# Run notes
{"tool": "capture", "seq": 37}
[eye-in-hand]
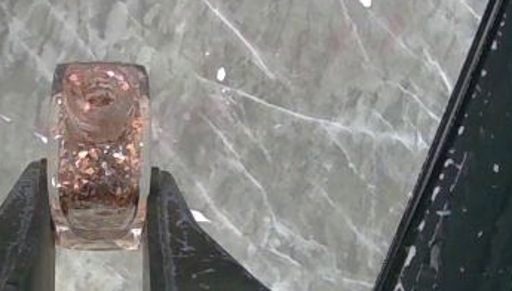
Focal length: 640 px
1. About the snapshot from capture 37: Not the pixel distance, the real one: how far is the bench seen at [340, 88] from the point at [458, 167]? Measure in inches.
3.3 inches
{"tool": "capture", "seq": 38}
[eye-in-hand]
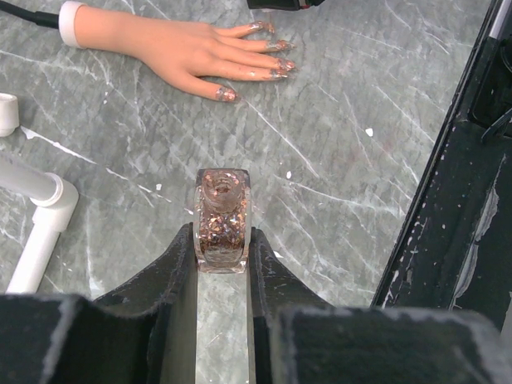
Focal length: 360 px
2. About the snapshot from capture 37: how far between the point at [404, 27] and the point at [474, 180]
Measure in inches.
4.0 inches
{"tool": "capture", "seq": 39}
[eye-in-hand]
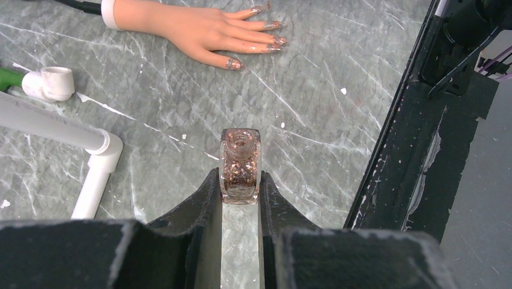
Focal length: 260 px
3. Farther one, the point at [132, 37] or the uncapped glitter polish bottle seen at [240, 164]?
the point at [132, 37]
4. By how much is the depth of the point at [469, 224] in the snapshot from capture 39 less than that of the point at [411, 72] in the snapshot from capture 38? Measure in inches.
3.0 inches
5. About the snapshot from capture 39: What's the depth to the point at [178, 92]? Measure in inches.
15.2 inches
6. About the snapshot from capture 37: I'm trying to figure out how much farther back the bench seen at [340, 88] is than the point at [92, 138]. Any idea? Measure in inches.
11.6 inches
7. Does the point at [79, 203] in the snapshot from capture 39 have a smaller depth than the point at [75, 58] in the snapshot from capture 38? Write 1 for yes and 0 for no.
1
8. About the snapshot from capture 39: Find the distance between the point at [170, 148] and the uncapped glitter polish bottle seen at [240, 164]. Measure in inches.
10.9 inches
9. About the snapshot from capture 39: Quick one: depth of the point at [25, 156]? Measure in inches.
14.4 inches
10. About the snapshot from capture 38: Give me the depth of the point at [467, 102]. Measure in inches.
16.7 inches
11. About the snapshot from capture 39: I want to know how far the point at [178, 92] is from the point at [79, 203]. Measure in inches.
7.8 inches
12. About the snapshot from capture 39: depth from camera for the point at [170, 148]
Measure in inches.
14.6 inches
